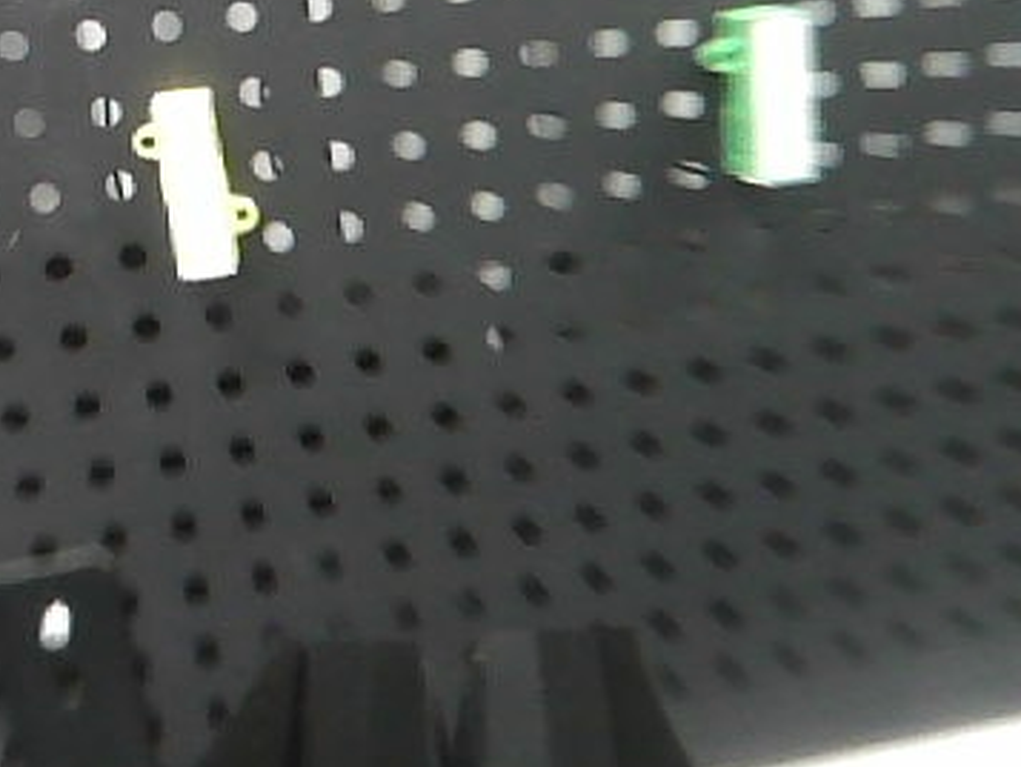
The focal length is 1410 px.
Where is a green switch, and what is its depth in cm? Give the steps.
Position in the image: (762, 47)
Edges: (753, 6), (762, 183)
Span in pixels = sqrt((762 - 753)**2 + (183 - 6)**2) = 177 px
Real span ~ 3.8 cm
Depth = focal length * real span / span in pixels = 1410 * 3.8 / 177 = 30.3 cm
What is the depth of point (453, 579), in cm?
34.1
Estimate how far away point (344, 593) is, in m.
0.337
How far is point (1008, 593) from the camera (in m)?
0.370
